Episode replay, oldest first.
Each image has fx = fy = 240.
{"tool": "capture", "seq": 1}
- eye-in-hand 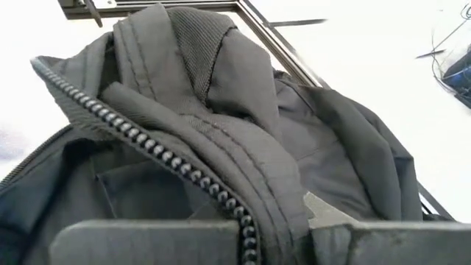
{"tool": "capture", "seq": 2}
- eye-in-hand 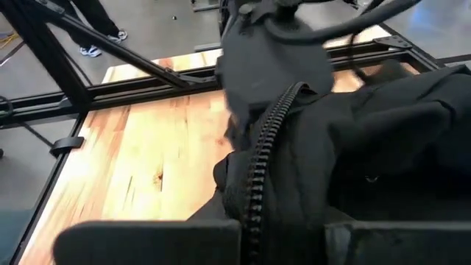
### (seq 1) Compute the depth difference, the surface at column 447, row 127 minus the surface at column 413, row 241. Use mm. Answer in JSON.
{"answer_mm": 1939}

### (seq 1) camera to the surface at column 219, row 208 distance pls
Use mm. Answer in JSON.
{"answer_mm": 64}

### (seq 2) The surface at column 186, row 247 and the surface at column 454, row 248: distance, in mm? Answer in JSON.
{"answer_mm": 39}

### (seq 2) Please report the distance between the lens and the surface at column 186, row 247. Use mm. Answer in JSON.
{"answer_mm": 34}

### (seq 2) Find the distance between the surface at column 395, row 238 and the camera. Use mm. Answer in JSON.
{"answer_mm": 34}

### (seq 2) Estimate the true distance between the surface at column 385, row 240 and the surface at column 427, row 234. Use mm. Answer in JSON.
{"answer_mm": 6}

